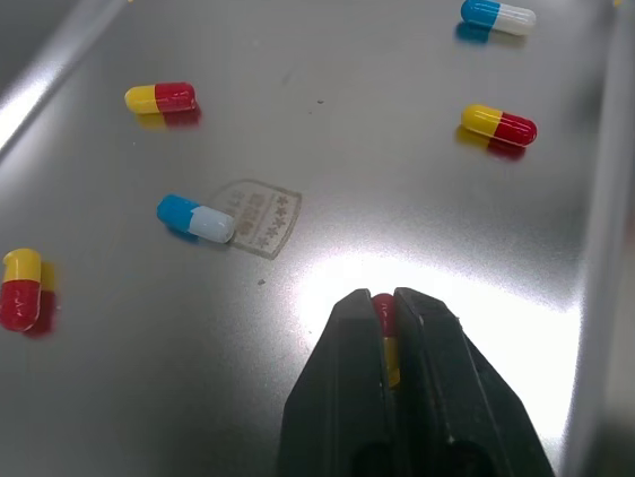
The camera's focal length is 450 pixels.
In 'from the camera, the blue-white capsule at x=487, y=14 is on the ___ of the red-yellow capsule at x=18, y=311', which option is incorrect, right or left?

Left

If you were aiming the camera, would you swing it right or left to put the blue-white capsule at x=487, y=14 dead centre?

Right

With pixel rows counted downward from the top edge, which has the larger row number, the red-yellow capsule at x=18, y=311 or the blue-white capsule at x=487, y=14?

The red-yellow capsule

